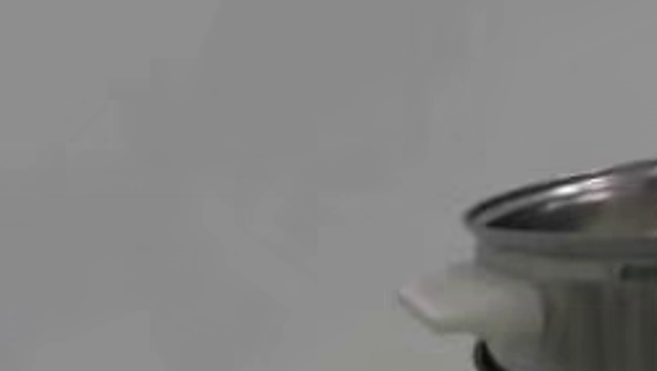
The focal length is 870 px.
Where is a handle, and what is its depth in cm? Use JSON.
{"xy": [471, 301], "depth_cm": 35.7}
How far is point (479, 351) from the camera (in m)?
0.423
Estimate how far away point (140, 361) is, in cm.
71.0
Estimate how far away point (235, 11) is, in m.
0.663
